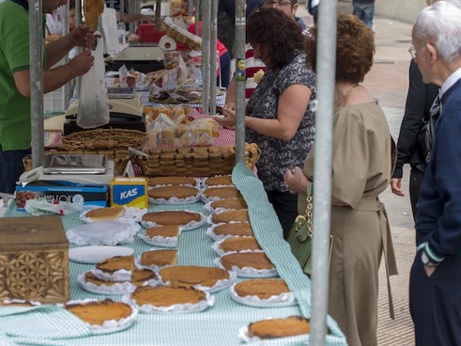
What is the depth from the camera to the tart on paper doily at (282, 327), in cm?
266.8
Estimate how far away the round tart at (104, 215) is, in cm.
377.6
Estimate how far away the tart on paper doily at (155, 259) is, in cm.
325.8
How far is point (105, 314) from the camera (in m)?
2.730
